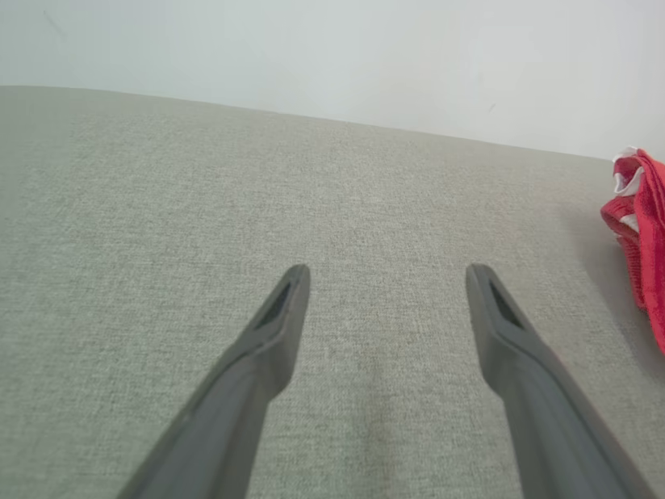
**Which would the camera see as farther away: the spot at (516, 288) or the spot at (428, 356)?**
the spot at (516, 288)

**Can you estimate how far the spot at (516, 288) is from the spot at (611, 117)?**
55.5 centimetres

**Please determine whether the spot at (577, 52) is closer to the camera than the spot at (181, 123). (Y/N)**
N

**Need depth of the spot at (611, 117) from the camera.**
57.8 centimetres

